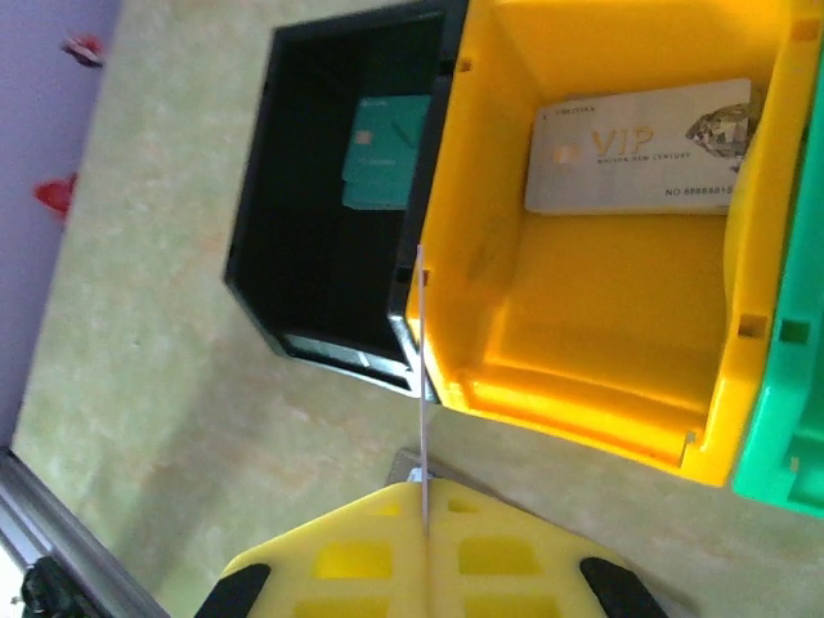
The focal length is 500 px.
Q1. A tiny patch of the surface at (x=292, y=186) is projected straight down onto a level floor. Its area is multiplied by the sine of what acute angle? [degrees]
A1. 3

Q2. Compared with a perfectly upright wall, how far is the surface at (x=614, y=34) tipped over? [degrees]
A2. 7

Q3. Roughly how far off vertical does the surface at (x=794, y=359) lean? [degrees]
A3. 87

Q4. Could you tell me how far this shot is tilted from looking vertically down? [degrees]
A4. 32

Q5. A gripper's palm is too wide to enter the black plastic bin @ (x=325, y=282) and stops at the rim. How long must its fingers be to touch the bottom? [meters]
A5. 0.08

